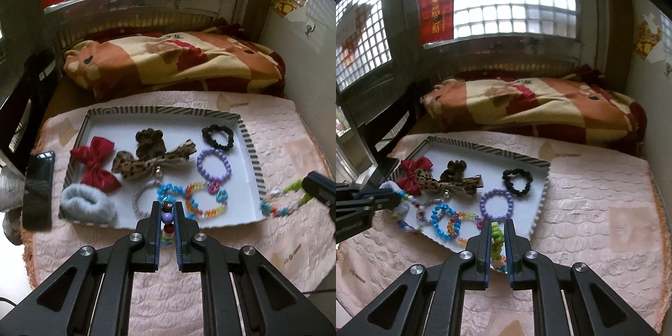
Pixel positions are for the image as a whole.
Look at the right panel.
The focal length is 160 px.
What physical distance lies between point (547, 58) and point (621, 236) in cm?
63.1

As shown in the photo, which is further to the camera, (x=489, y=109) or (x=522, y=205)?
(x=489, y=109)

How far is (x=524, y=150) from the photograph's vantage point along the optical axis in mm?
376

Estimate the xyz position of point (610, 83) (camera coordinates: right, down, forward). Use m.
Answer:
(0.412, -0.335, 0.450)

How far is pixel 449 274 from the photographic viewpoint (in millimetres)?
58

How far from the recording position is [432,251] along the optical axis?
22.4cm

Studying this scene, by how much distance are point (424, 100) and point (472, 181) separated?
1.056 ft

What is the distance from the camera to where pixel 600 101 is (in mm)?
344

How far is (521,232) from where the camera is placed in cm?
24.9

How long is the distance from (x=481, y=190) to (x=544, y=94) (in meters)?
0.29

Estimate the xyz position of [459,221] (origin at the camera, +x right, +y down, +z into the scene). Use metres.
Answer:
(-0.078, 0.094, 0.259)

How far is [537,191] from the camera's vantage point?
30.6 centimetres

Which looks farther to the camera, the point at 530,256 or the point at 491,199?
the point at 491,199

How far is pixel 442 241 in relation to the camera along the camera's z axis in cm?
23.6

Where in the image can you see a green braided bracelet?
(497,241)

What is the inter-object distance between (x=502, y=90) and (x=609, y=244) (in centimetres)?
45.2

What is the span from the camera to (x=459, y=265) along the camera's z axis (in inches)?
2.53

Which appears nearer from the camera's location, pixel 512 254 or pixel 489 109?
pixel 512 254
